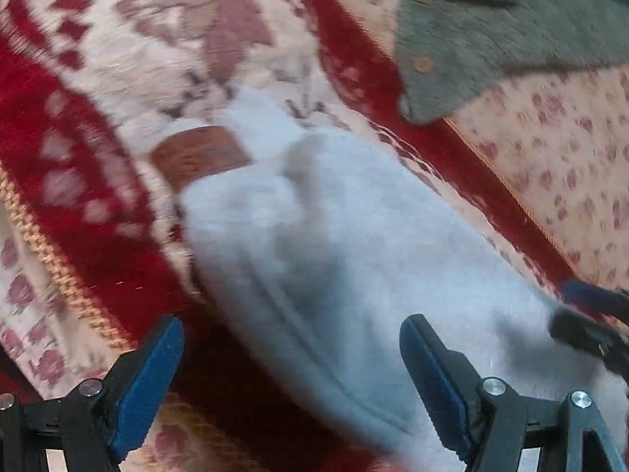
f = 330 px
Prompt: Measure the width of the brown label seen at <193, 153> from the image. [millimetres] Use a full sentence.
Response: The true width of the brown label seen at <193, 153> is 44 mm.

Prompt: How far from the camera would you say the grey fuzzy garment seen at <488, 10> is? [millimetres] Use a full sentence.
Response: The depth at the grey fuzzy garment seen at <488, 10> is 358 mm.

Prompt: How far is the brown label seen at <193, 153> from where the picture was taken? [millimetres] Use a full sentence.
Response: Measured from the camera, the brown label seen at <193, 153> is 164 mm away.

